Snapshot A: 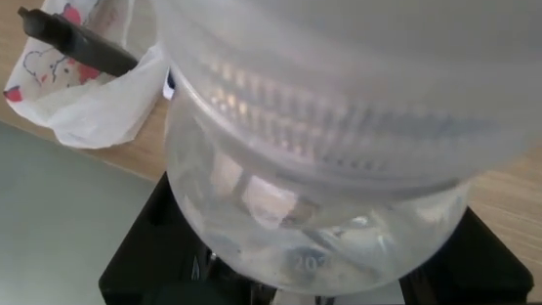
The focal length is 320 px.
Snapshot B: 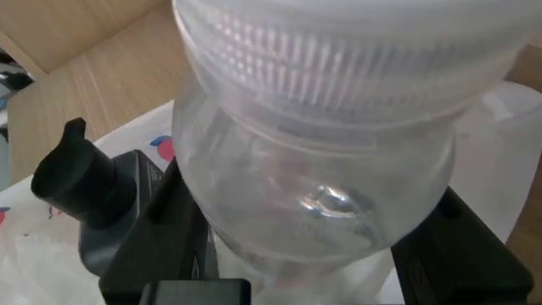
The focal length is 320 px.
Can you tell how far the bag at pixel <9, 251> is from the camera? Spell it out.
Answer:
Twenty centimetres
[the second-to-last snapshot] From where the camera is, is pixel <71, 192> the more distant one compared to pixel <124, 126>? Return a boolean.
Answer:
True
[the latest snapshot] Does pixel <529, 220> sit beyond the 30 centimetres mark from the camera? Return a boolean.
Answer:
False
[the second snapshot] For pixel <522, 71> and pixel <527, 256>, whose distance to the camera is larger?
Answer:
Pixel <522, 71>
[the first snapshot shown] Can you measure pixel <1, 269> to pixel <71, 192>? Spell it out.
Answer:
Forty-seven centimetres
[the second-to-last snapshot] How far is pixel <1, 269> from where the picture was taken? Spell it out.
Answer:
One hundred thirty-six centimetres
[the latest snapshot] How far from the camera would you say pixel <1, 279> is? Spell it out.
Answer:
Nineteen centimetres
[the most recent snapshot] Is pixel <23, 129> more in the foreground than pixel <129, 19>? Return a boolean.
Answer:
True
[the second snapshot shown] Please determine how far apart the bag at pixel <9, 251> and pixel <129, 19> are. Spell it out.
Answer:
Forty-two centimetres
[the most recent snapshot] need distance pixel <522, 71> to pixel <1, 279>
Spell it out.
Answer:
Thirty-nine centimetres
